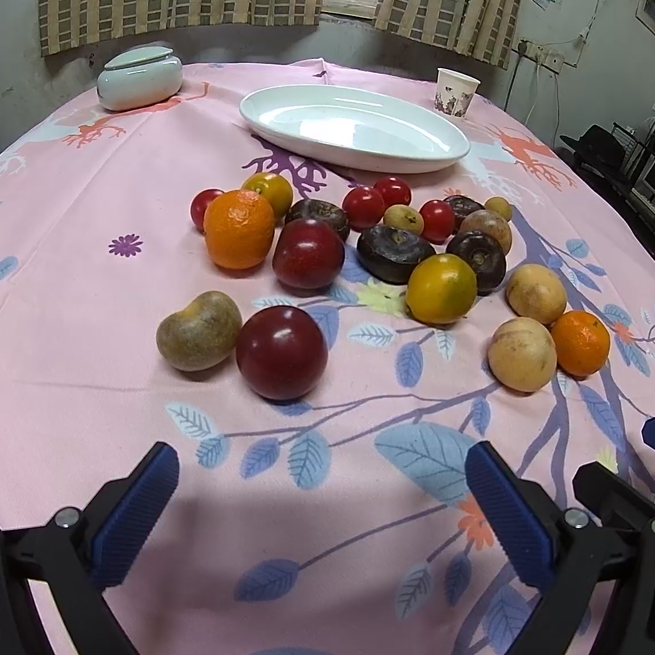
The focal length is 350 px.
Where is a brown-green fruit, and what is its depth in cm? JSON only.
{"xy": [199, 330], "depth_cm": 13.7}
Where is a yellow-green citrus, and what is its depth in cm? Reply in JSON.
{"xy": [441, 289], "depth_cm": 17.3}
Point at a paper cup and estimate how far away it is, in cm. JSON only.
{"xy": [457, 93], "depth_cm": 41.5}
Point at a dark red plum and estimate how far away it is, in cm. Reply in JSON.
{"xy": [281, 352], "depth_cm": 13.5}
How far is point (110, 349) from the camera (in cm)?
15.7
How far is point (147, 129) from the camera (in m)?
0.315
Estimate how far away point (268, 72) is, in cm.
48.8
